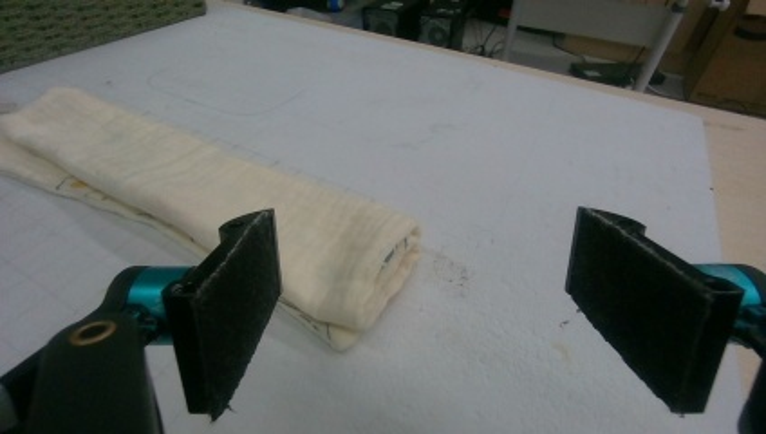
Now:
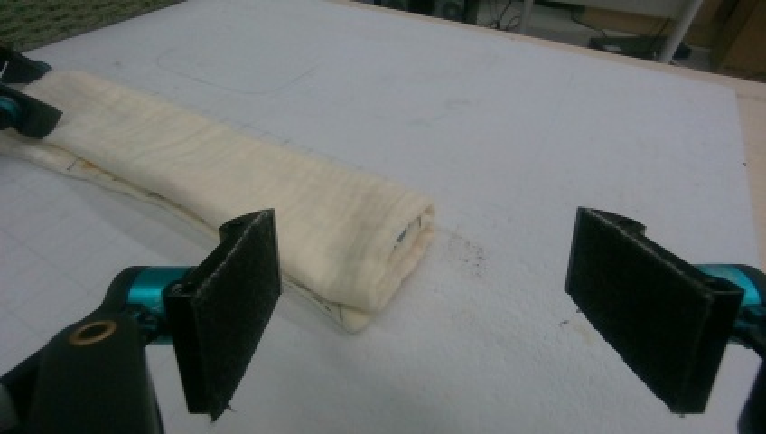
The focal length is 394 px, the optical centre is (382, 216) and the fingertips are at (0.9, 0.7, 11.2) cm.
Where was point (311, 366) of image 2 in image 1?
[300, 384]
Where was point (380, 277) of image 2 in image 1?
[368, 296]
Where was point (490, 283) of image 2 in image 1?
[473, 302]
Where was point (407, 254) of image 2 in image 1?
[394, 274]
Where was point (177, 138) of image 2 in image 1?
[170, 158]
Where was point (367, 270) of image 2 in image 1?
[355, 289]
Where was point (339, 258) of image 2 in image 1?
[329, 278]
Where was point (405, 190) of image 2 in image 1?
[392, 212]
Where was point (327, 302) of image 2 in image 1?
[316, 322]
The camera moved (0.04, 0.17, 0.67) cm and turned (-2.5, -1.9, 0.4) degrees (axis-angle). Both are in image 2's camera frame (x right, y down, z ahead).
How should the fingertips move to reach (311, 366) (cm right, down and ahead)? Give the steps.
Same point in image 1: (300, 384)
Lens distortion: small
Without the rotation = (300, 384) rotated by (2.5, 1.9, -0.4) degrees = (316, 364)
Parallax in x = 316 - 311 = 5 px, too small to triangulate
Depth by eye ≈ 15.8 cm
Right of the camera = (x - centre x) · depth / focal length = (311 - 382) · 15.8 / 394 = -2.8 cm
Down from the camera = (y - centre y) · depth / focal length = (366 - 216) · 15.8 / 394 = 6.0 cm
Offset = (right, down, depth) - fingertips = (-2.8, 6.0, 15.8) - (0.9, 0.7, 11.2) = (-3.7, 5.3, 4.6) cm
Would the fingertips close on that exact spot? no
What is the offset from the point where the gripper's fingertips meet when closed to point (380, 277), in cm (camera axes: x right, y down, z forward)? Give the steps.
Same point in image 1: (368, 296)
Lens distortion: small
Without the rotation = (368, 296) rotated by (2.5, 1.9, -0.4) degrees = (382, 278)
Parallax in x = 382 - 380 = 2 px, too small to triangulate
Depth by eye ≈ 15.7 cm
Right of the camera = (x - centre x) · depth / focal length = (380 - 382) · 15.7 / 394 = -0.1 cm
Down from the camera = (y - centre y) · depth / focal length = (277 - 216) · 15.7 / 394 = 2.4 cm
Offset = (right, down, depth) - fingertips = (-0.1, 2.4, 15.7) - (0.9, 0.7, 11.2) = (-1.0, 1.7, 4.5) cm
Would the fingertips close on that exact spot? no
